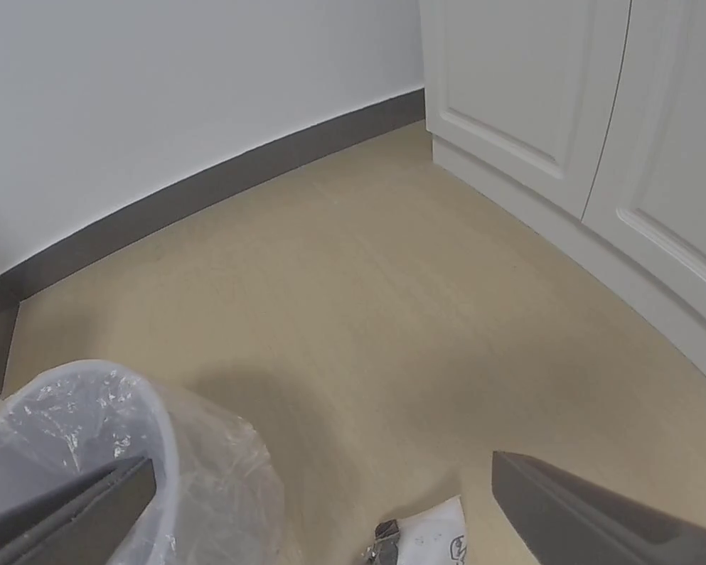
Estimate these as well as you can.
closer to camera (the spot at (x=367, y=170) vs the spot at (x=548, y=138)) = the spot at (x=548, y=138)
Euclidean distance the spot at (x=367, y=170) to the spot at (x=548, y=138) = 17.3 inches
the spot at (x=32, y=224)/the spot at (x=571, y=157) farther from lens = the spot at (x=32, y=224)
